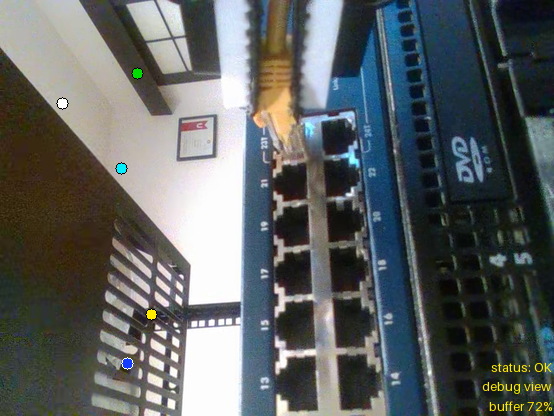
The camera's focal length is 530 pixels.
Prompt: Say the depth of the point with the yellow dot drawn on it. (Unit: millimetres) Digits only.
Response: 480

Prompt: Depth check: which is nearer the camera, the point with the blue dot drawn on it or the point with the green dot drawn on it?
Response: point with the blue dot drawn on it

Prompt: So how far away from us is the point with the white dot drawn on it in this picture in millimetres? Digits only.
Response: 2911

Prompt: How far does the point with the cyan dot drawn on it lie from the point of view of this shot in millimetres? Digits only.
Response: 3275

